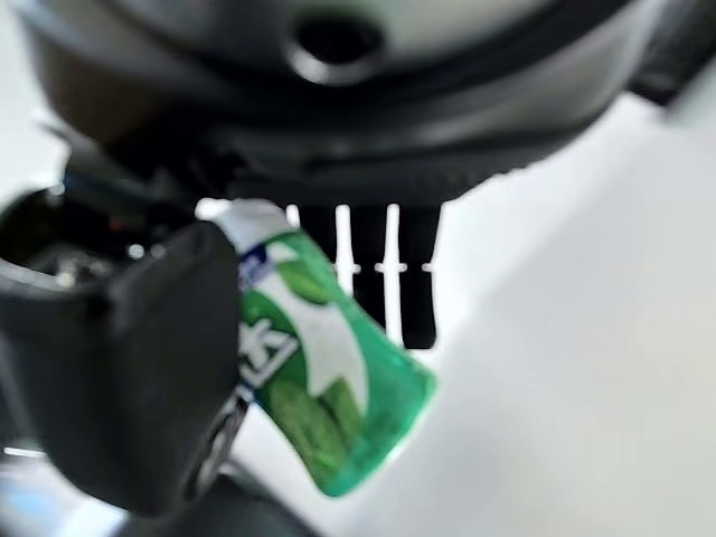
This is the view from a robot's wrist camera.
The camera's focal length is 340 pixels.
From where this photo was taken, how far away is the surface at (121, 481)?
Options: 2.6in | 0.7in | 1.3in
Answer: 2.6in
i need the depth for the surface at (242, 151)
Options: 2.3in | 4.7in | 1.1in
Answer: 2.3in
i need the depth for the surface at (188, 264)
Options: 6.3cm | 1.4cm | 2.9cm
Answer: 6.3cm
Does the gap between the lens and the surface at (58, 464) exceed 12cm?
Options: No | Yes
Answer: No
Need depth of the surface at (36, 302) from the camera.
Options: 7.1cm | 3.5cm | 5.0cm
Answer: 5.0cm
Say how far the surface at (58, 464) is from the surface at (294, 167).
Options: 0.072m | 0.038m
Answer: 0.072m
